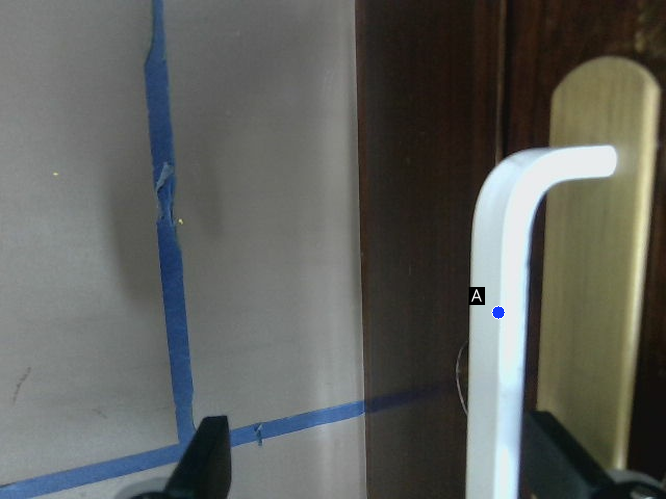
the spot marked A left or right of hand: right
